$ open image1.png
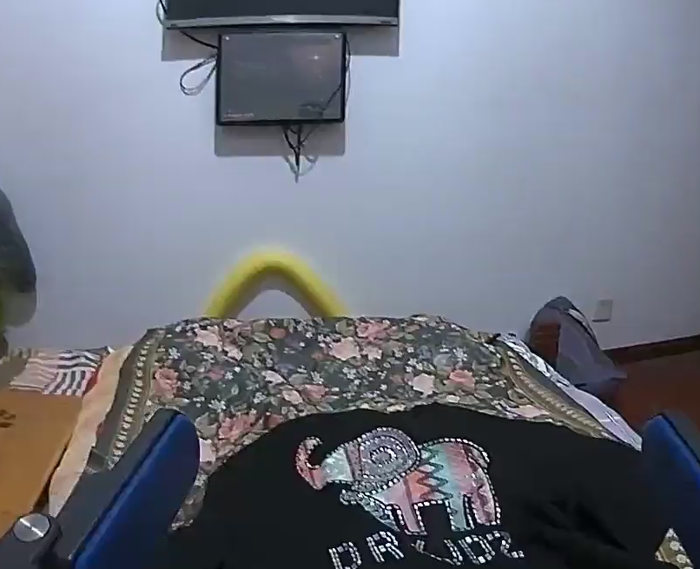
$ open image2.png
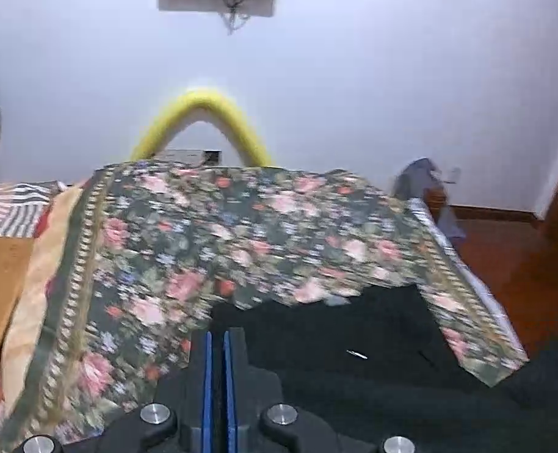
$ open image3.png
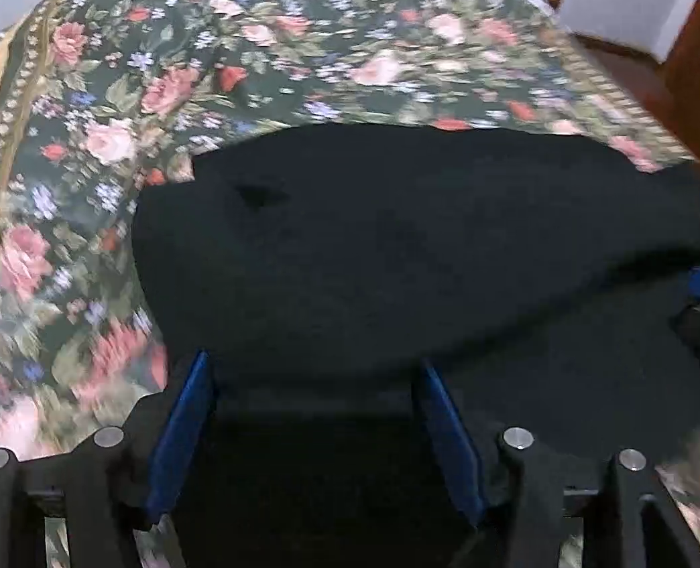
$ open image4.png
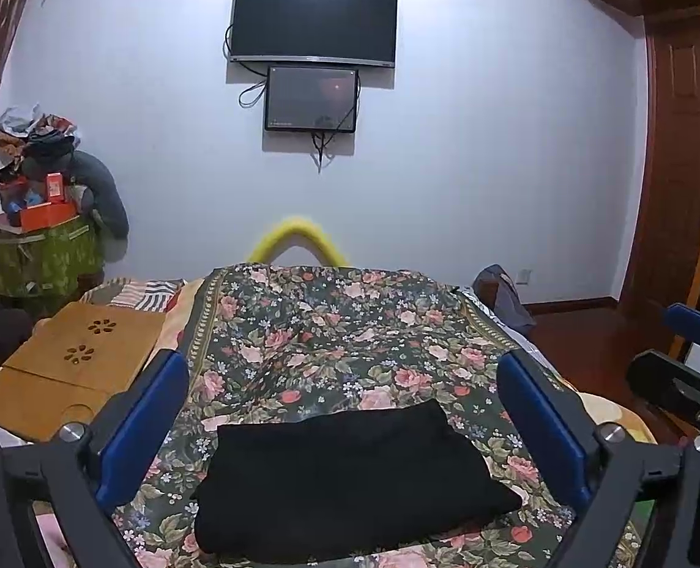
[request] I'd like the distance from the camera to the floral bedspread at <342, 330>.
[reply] Around 0.87 m.
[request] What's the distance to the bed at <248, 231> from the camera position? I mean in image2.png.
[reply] It's roughly 0.71 m from the lens.
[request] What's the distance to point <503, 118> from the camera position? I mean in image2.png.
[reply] The depth is 1.68 m.
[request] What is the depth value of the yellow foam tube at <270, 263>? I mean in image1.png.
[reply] Somewhere near 1.74 m.
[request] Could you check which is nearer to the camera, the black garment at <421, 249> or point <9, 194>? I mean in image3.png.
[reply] Looks like the black garment at <421, 249>.
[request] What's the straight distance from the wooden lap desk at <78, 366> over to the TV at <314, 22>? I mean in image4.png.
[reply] approx 1.54 m
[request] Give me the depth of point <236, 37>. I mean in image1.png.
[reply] It's roughly 1.47 m from the lens.
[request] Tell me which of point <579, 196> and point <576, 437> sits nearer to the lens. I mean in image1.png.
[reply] Point <576, 437> sits closer.
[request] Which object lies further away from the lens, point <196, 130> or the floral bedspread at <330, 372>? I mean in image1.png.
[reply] I think point <196, 130>.
